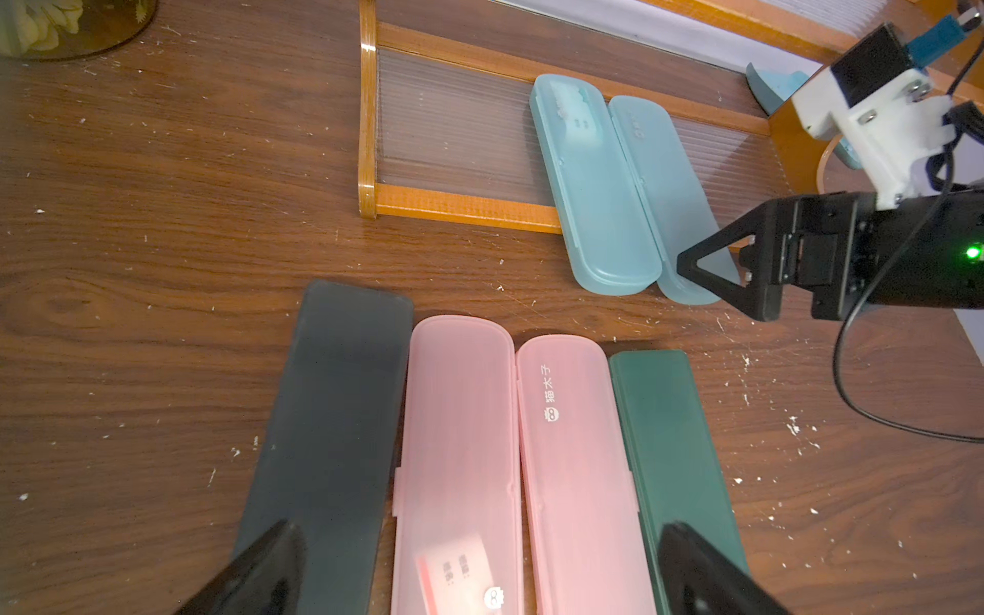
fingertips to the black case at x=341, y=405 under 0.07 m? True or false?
False
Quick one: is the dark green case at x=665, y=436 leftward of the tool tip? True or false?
False
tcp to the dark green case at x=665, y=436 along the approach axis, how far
About 0.131 m
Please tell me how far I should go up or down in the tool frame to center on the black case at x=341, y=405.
0.038 m down
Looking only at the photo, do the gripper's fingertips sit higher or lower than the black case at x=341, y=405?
Lower
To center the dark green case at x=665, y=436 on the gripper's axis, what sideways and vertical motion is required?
0.127 m to the right / 0.091 m down
